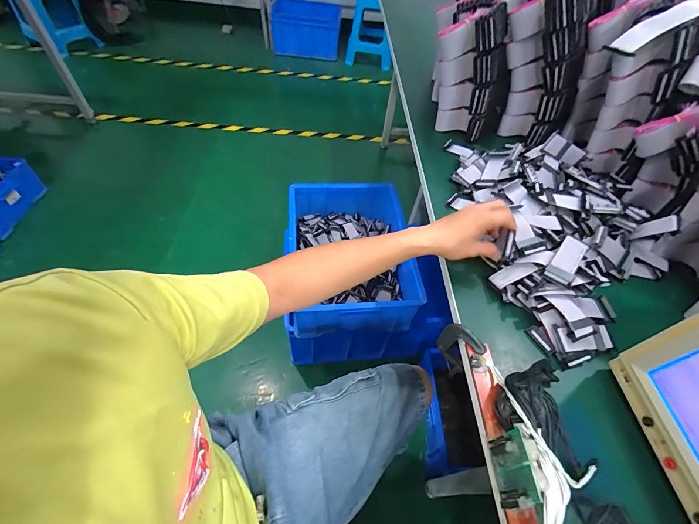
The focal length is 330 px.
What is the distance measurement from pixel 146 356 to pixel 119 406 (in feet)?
0.12

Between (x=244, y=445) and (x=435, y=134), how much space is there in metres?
0.78

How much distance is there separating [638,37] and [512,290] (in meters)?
0.48

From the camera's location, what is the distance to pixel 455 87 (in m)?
0.74

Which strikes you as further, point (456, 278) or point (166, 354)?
point (456, 278)

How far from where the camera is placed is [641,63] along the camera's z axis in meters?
0.59

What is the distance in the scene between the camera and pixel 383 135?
2.22 meters

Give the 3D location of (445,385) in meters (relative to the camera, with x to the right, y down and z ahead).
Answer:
(0.337, 0.434, 1.152)

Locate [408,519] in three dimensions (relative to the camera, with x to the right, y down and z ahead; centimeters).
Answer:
(16.9, 73.7, 93.9)

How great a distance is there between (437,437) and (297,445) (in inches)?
25.62

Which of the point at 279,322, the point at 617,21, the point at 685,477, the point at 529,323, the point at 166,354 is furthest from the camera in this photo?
the point at 279,322

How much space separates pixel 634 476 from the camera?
38.5cm

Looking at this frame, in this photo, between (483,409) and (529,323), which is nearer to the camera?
(483,409)

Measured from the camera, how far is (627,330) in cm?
52.8

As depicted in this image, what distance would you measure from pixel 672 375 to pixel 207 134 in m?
2.59

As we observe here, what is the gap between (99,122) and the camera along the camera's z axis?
2.14m

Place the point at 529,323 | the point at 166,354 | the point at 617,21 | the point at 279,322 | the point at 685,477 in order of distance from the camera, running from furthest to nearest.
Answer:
the point at 279,322
the point at 617,21
the point at 529,323
the point at 685,477
the point at 166,354

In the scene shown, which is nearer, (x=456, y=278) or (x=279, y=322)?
(x=456, y=278)

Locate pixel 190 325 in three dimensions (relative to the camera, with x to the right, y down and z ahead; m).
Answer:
(-0.148, 0.059, 0.304)

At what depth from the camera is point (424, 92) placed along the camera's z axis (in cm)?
93.8

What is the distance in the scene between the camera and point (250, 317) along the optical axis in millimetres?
384

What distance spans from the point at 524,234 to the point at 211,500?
1.765 feet

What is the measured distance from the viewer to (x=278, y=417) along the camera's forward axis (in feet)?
1.71
